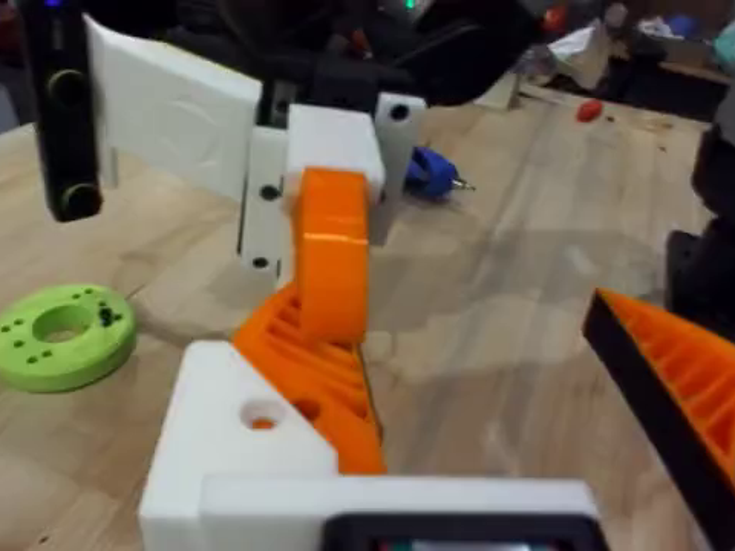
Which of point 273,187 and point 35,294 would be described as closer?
point 273,187

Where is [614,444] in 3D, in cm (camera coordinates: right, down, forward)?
(15.7, 10.8, 36.3)

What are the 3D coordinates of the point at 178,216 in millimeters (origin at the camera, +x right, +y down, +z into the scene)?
(-178, -56, 516)

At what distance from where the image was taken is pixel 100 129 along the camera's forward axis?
0.936ft

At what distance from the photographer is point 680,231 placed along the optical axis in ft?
1.89

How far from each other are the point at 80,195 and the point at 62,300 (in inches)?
4.46

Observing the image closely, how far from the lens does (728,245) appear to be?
0.43 m

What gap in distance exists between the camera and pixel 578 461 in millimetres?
349

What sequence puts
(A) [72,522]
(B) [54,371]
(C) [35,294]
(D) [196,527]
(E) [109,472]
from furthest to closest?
(C) [35,294] > (B) [54,371] > (E) [109,472] > (A) [72,522] > (D) [196,527]

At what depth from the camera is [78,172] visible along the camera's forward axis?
0.976 feet

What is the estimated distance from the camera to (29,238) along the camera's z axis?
465 mm

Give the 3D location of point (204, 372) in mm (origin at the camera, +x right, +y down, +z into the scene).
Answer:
(-36, 21, 120)

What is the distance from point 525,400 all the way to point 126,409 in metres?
0.26

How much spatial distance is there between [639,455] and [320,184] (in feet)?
1.00

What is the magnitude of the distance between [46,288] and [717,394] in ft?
1.32

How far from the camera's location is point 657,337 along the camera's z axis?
0.15m

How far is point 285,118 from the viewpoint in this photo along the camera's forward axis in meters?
0.23

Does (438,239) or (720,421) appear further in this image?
(438,239)

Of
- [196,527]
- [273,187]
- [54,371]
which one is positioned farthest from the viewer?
[54,371]

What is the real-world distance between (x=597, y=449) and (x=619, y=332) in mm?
236

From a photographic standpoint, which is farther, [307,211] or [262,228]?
[262,228]

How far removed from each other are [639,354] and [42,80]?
0.908 ft

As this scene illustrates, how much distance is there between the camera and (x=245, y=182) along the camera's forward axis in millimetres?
246
